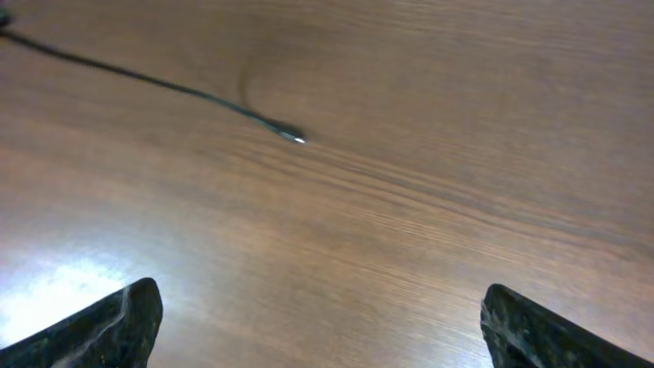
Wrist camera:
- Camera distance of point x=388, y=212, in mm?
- It's 328 mm away.
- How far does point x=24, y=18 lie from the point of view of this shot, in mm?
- Approximately 448 mm.
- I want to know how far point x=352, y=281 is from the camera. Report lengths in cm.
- It's about 32.8 cm away.
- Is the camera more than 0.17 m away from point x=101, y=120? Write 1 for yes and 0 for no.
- 1
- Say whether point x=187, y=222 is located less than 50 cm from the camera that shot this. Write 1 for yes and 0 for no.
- 1
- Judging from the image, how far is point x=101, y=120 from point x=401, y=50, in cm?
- Estimated: 36.5 cm.
